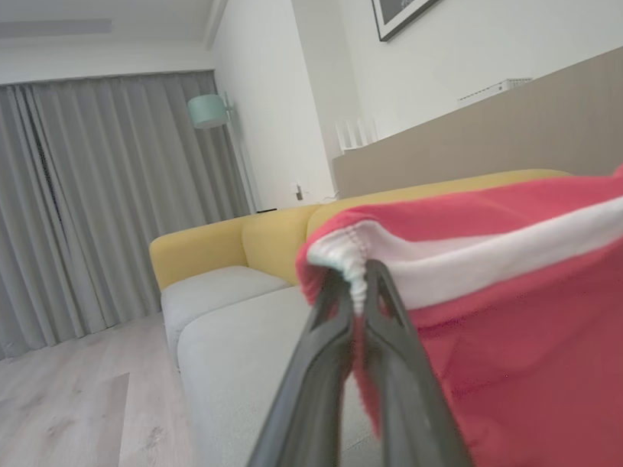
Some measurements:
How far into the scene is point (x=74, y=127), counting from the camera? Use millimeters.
3221 mm
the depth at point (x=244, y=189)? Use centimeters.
370.0 cm
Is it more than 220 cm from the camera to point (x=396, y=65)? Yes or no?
no
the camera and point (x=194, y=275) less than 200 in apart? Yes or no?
yes
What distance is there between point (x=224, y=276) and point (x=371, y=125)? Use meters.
1.214 m
